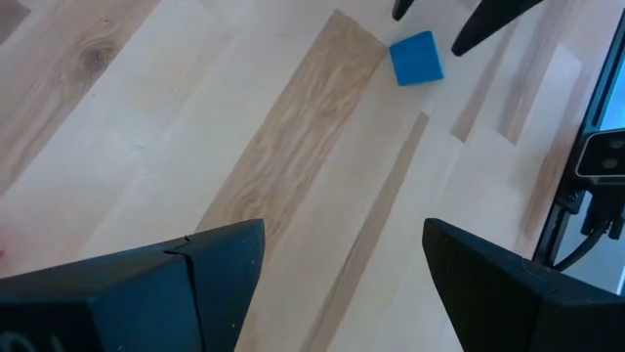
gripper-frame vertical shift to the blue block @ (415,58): 0.060 m up.
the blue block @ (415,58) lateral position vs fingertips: 0.059 m to the right.
